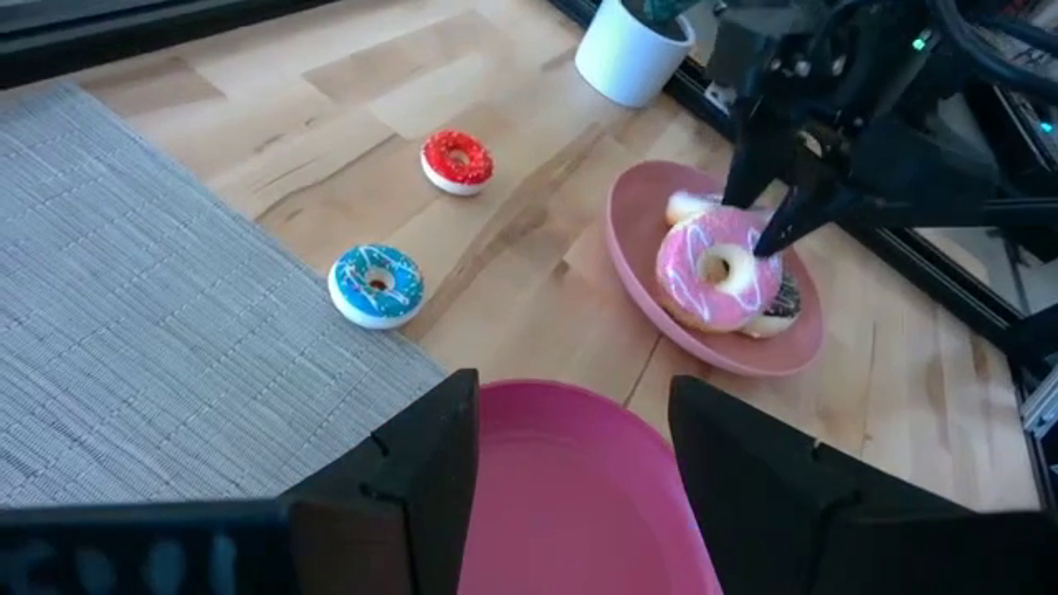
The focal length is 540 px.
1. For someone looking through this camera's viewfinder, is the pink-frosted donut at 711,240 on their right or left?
Right
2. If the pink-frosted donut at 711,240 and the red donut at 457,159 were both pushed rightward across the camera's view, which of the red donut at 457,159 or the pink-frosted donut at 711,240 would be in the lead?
The pink-frosted donut
